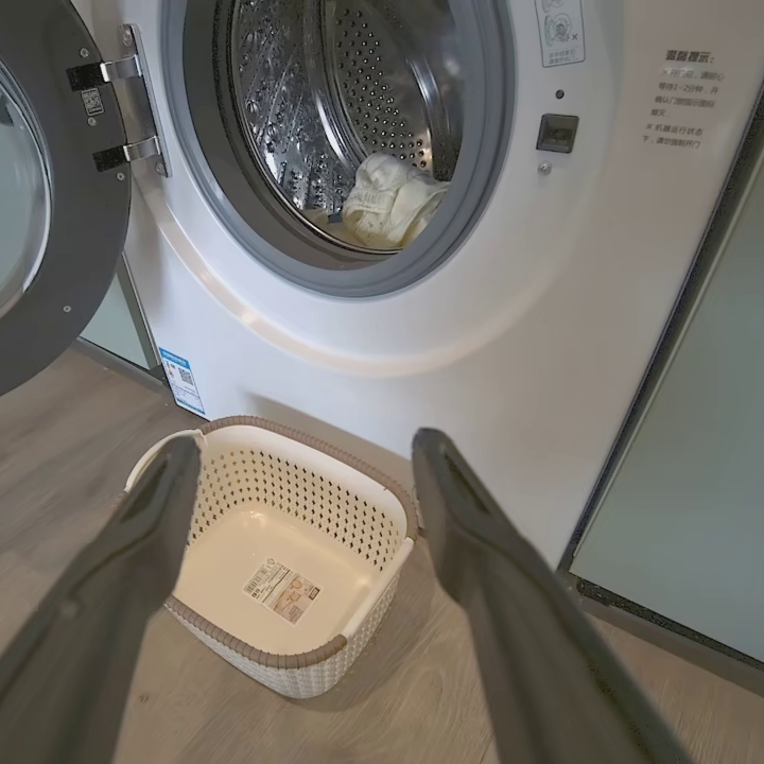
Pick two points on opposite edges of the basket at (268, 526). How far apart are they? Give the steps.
Actual size ≈ 24.4 cm
Edge pixels: (200, 639), (320, 442)
Apparent size = sqrt((320 - 200)^2 + (639 - 442)^2) = 231 px
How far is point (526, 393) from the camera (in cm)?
43.4
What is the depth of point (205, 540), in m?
0.682
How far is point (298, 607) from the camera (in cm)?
60.1
